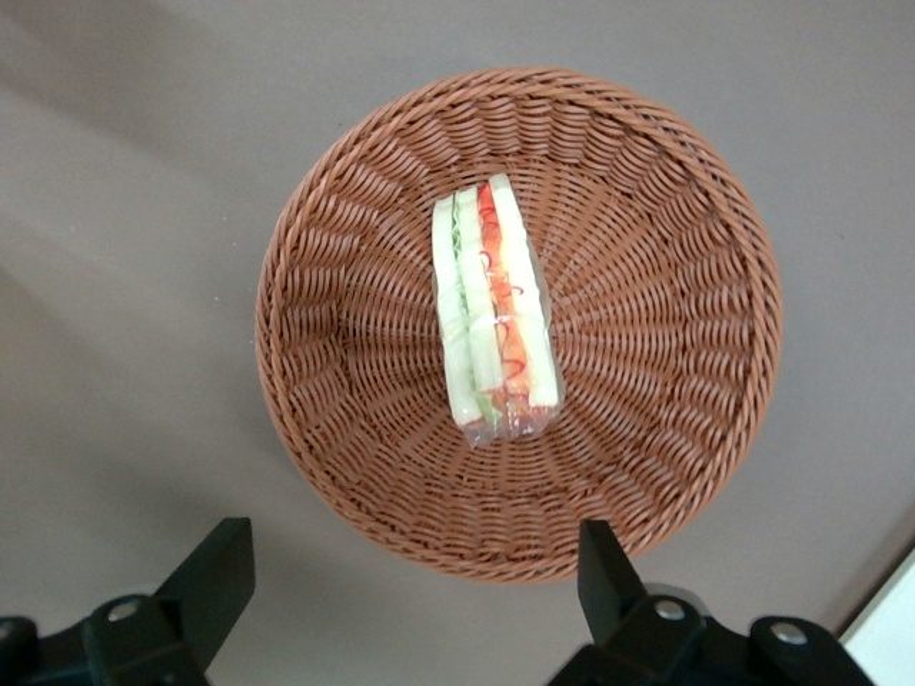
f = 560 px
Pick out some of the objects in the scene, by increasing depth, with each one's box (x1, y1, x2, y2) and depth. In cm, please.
- wrapped sandwich: [432, 174, 562, 446]; 24.0 cm
- brown wicker basket: [256, 69, 781, 582]; 33.7 cm

